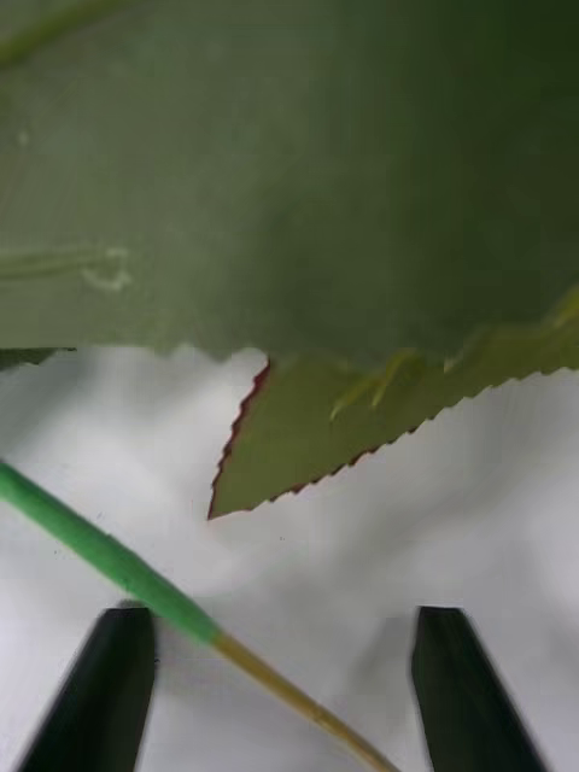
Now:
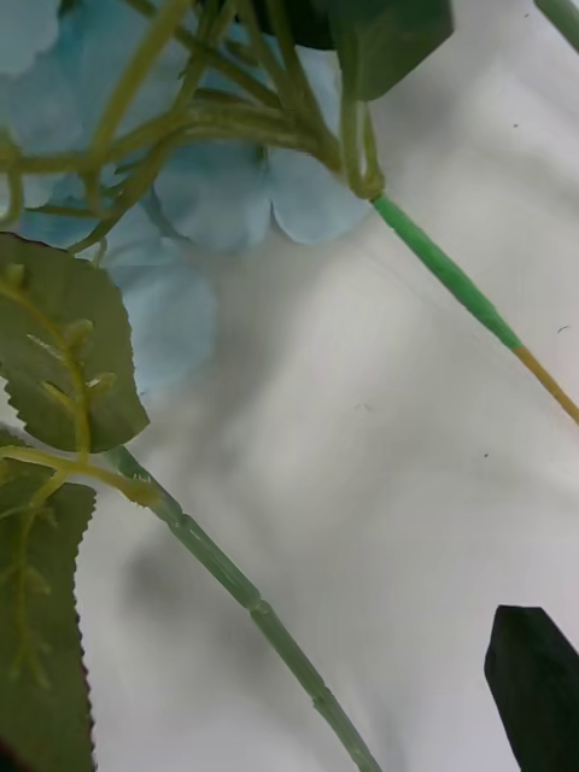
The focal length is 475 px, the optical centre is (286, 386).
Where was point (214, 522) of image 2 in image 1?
out of view
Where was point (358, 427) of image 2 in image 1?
out of view
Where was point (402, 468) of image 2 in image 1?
out of view
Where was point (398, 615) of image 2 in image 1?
out of view
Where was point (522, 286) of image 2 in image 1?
out of view
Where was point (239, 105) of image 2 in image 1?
out of view
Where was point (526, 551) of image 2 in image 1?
out of view
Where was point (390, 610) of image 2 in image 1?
out of view
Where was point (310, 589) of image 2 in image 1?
out of view
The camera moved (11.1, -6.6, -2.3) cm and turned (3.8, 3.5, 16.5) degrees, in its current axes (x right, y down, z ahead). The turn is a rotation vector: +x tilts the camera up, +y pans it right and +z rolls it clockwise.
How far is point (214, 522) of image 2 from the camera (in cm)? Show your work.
In image 1: out of view, so can't triangulate
Estimated depth ≈ 13.7 cm
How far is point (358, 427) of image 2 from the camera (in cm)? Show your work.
In image 1: out of view, so can't triangulate
Estimated depth ≈ 14.4 cm
